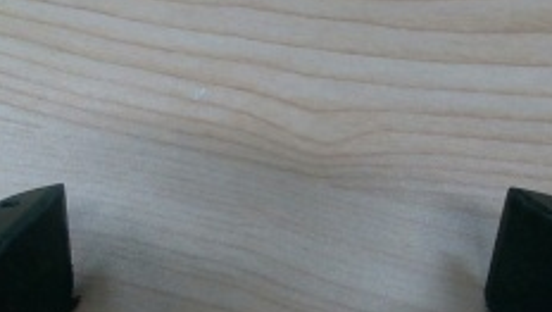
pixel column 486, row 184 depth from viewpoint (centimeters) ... 11.6
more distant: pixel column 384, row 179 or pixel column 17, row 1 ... pixel column 17, row 1
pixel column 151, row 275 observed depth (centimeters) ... 9.9
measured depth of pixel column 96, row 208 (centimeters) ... 10.6
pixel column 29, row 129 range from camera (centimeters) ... 11.5
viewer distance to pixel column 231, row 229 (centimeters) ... 10.6
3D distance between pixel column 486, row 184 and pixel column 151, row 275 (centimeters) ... 7.4
